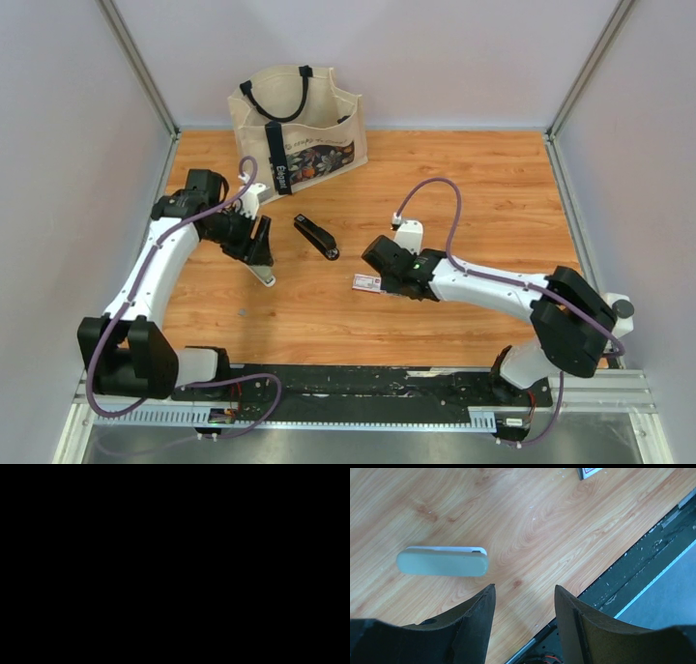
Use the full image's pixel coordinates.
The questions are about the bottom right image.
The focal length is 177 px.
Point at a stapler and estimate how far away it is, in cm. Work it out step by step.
Pixel: (442, 561)
Endpoints: (396, 560), (488, 561)
Size in the image = sqrt((488 - 396)^2 + (561 - 560)^2) = 92 px
Real size: about 10.4 cm
Depth = focal length * real size / size in the image = 177 * 10.4 / 92 = 20.0 cm
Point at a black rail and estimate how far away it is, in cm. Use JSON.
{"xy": [644, 549], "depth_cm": 37.8}
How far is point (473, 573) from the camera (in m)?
0.22
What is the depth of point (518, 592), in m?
0.31
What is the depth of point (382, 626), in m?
0.03
